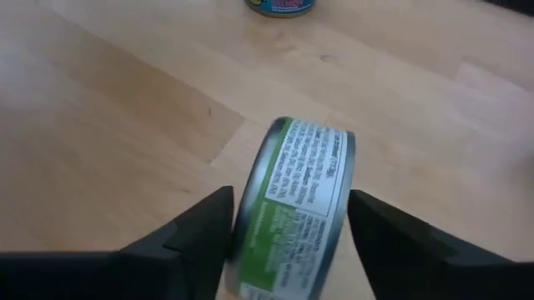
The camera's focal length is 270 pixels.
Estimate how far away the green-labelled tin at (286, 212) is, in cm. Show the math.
True size ≈ 3.3 cm
Edges: (240, 201), (342, 226)
Size in pixels = √((342 - 240)² + (226 - 201)²) = 105 px
Depth = focal length × true size / size in pixels = 270 × 3.3 / 105 = 8.5 cm
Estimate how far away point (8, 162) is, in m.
0.178
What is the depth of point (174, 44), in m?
0.246
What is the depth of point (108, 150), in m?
0.187
